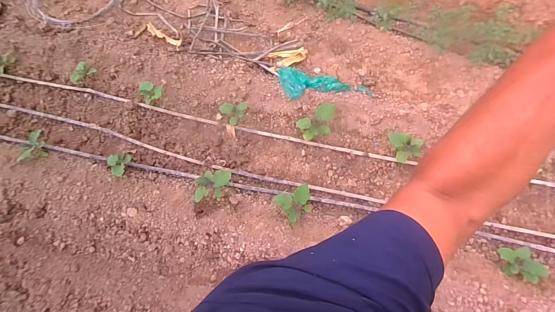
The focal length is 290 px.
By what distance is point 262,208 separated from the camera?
5.316ft

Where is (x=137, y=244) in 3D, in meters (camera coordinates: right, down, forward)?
(-0.741, 0.468, 1.552)

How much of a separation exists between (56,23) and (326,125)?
6.965 ft

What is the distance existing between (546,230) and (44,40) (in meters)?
3.358

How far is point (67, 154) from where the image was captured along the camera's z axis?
1.753 metres

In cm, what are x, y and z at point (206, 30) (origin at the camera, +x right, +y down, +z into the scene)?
(-51.6, -91.4, 212.9)

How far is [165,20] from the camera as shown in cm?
219.0

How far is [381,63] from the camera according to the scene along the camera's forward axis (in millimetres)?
2041

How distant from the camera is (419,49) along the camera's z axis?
6.638 ft

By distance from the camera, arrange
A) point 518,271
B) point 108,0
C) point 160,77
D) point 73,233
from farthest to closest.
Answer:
point 108,0 → point 160,77 → point 73,233 → point 518,271

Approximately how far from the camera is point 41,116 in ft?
6.044

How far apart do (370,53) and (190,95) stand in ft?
4.179

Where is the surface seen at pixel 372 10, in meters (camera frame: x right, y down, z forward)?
(0.666, -1.025, 2.055)

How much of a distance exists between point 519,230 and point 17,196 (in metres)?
2.824

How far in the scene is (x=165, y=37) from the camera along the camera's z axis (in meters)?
2.075

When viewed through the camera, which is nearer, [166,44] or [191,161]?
[191,161]

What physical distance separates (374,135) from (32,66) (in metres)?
2.325

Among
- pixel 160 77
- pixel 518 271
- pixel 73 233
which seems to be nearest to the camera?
pixel 518 271

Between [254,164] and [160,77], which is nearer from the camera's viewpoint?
[254,164]

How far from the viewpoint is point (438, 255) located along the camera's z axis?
9.79 inches

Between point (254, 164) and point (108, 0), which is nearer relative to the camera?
point (254, 164)

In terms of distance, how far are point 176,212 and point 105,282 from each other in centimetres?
48.7

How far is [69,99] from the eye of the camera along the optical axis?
6.313 ft
